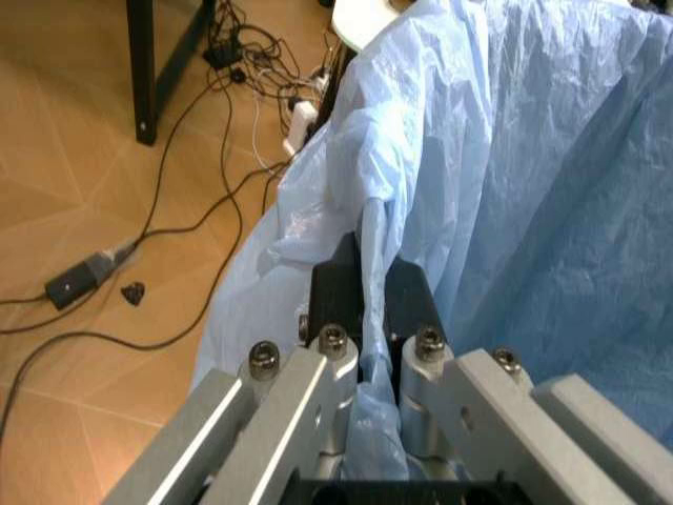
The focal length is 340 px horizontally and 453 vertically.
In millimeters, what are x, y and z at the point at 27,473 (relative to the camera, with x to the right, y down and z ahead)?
(-600, 319, 660)

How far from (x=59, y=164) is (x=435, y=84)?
4.027 ft

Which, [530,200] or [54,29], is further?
[54,29]

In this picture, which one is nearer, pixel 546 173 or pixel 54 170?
pixel 546 173

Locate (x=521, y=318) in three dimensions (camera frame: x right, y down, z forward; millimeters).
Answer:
(111, 28, 203)

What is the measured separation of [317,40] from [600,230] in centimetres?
198.9

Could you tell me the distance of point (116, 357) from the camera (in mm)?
808

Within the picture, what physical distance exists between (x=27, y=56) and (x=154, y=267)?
0.792 meters

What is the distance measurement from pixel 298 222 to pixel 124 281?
3.079ft

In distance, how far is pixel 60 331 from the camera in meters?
0.793

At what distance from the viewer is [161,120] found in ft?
4.004

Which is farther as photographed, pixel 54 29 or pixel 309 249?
pixel 54 29

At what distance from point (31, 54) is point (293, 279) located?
5.088 ft

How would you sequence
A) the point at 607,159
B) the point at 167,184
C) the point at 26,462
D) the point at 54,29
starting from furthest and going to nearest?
the point at 54,29
the point at 167,184
the point at 26,462
the point at 607,159

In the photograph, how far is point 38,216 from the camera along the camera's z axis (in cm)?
90.6

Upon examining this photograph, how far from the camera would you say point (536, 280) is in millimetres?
194

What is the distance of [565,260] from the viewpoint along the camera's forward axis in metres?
0.185

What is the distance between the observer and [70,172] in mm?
1000

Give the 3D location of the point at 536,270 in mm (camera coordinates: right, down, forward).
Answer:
(114, 7, 192)

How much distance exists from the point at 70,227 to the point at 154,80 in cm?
40.2

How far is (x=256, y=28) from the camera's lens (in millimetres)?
1735

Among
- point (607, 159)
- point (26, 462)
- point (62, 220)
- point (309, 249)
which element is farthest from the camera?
point (62, 220)

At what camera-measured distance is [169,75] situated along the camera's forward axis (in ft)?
4.110
